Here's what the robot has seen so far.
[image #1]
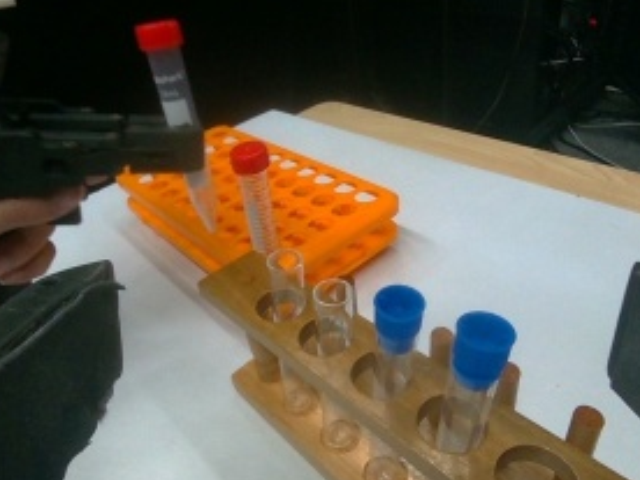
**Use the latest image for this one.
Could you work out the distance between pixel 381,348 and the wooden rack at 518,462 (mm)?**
55 millimetres.

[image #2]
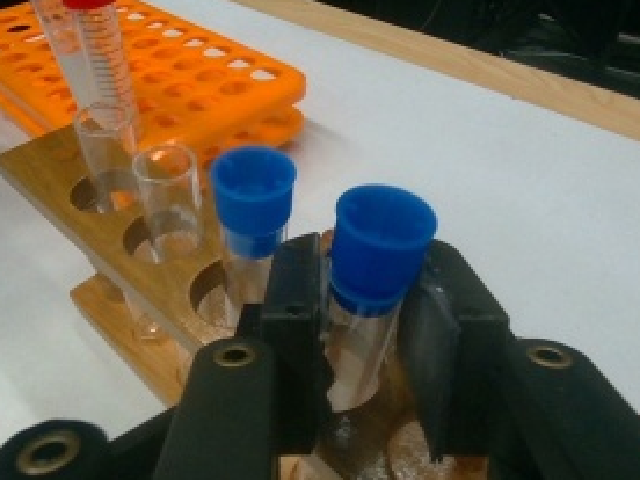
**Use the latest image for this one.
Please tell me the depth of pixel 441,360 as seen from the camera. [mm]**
75 millimetres.

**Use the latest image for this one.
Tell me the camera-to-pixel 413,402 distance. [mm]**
86 millimetres.

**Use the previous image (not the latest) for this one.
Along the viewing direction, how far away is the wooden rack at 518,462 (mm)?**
157 millimetres.

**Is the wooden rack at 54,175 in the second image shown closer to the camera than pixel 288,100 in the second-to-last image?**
Yes.

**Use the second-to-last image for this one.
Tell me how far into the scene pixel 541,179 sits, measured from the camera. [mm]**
473 millimetres.

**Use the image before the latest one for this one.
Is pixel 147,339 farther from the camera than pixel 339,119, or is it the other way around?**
Pixel 339,119.

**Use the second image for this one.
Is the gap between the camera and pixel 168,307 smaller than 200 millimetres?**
Yes.

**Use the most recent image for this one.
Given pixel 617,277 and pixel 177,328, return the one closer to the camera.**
Pixel 177,328.

